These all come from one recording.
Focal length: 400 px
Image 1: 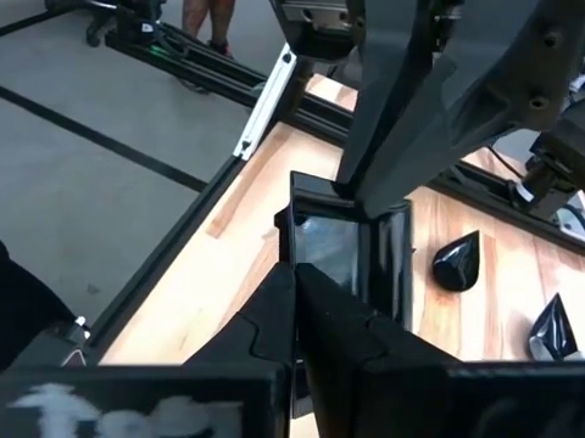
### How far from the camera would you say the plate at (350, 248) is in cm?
12.7cm.

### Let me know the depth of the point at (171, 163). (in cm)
161.4cm.

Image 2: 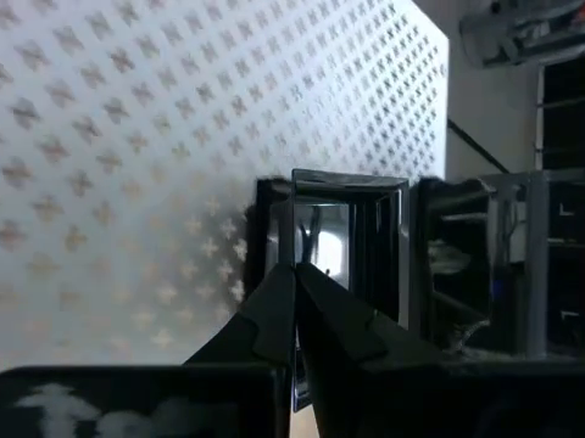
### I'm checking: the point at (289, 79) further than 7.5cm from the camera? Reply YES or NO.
YES.

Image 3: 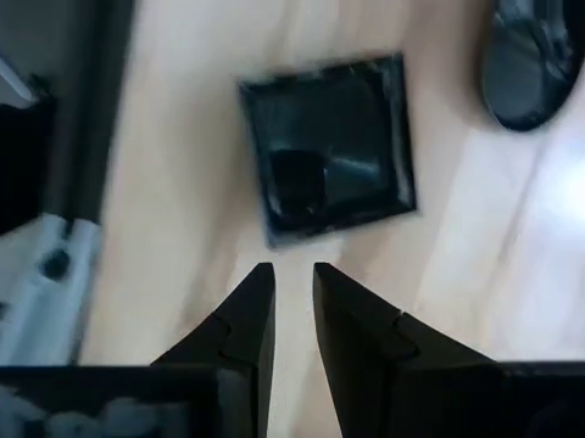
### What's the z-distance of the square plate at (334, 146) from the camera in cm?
14.8cm.

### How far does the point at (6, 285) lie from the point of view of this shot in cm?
14.0cm.

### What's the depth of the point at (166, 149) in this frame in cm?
14.4cm.

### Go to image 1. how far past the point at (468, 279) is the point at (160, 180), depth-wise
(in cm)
110.1cm.

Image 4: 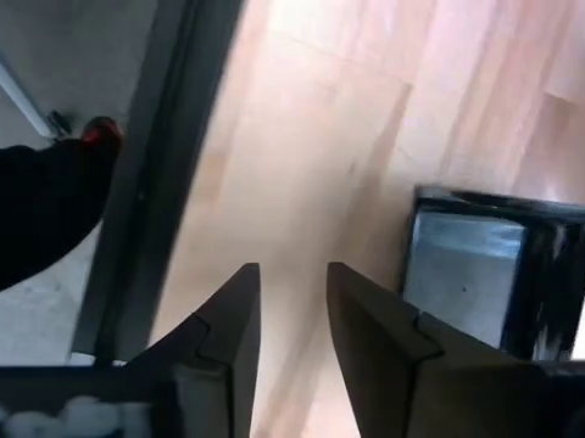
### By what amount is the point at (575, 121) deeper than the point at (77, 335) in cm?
2.6cm.

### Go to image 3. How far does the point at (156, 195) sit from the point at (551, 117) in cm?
16.4cm.

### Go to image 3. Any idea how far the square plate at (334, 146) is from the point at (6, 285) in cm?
13.2cm.

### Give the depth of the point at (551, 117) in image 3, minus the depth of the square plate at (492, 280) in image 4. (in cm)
5.3cm.

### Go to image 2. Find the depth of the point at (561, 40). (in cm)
304.2cm.

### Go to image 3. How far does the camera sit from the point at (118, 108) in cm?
13.7cm.

